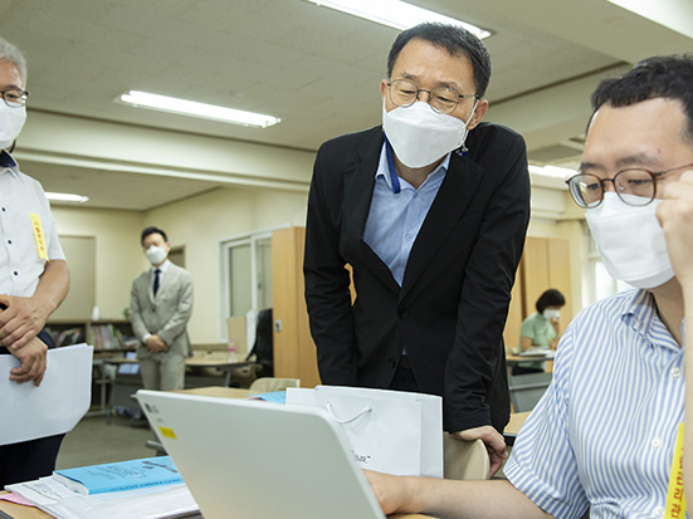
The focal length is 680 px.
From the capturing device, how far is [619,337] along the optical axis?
1.09 meters

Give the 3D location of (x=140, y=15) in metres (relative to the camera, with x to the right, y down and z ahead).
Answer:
(-1.41, -1.67, 4.77)

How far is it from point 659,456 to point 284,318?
6.44 metres

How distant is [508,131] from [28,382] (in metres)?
1.40

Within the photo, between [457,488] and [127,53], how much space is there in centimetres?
512

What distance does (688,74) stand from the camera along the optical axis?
973mm

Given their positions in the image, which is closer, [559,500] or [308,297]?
[559,500]

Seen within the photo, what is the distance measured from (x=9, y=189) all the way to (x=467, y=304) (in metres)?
1.36

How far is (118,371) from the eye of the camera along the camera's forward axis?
816 cm

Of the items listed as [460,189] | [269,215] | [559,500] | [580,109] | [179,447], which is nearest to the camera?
[179,447]

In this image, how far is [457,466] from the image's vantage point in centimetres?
142

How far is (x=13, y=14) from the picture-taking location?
475cm

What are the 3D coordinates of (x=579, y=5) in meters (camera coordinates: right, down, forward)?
(1.37, -1.50, 4.03)

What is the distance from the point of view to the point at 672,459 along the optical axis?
90 centimetres

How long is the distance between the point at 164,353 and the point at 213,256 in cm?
382

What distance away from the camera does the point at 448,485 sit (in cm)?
110

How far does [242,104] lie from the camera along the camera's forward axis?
6716 millimetres

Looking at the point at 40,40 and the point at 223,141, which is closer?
the point at 40,40

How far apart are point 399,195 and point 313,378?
18.1 ft

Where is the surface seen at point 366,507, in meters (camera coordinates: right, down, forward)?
(0.02, 0.21, 0.58)

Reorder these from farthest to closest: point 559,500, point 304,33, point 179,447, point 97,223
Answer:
point 97,223, point 304,33, point 559,500, point 179,447

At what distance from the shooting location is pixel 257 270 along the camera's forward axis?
31.6ft

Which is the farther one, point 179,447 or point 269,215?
point 269,215
